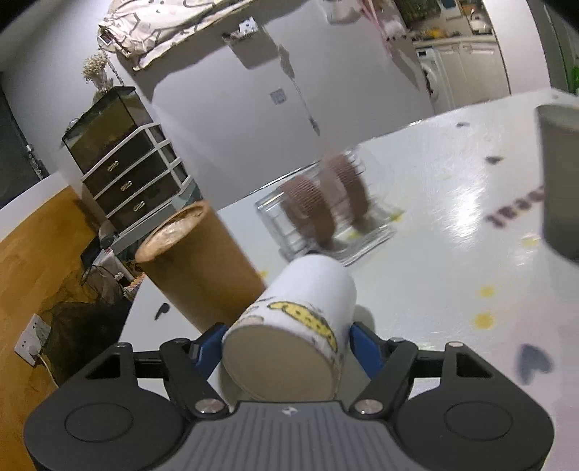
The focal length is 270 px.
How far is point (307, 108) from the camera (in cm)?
95.3
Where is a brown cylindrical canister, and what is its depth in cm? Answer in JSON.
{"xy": [191, 257], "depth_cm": 16.5}
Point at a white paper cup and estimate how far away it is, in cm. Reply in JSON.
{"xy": [284, 349], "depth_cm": 11.4}
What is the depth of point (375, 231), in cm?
27.2
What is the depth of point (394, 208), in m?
0.29
